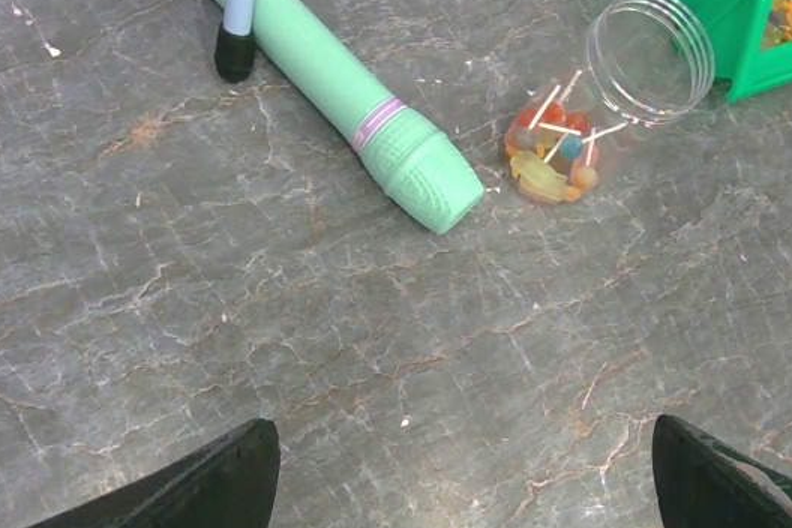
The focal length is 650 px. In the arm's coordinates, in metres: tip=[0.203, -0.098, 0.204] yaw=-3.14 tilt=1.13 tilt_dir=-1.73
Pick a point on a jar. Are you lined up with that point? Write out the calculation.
Jar: at (630, 83)
Where the gripper would land if it went straight down: (339, 467)
Error right in the picture ~ 0.109 m
Error up in the picture ~ 0.170 m
Picture right, in the arm's axes = (cos(yaw), sin(yaw)) = (cos(-3.14), sin(-3.14)) = (-1.000, -0.002)
Picture up, in the arm's axes = (-sin(yaw), cos(yaw)) = (0.002, -1.000)
Move = error right * picture right + error up * picture up = 0.109 * (-1.000, -0.002) + 0.170 * (0.002, -1.000) = (-0.109, -0.170) m
Goal = tip + move = (0.203, -0.098) + (-0.109, -0.170) = (0.094, -0.268) m
Length of the move = sqrt((-0.109)**2 + (-0.170)**2) = 0.202 m
Lined up (within 0.02 m)? 0.202 >= 0.02, so no
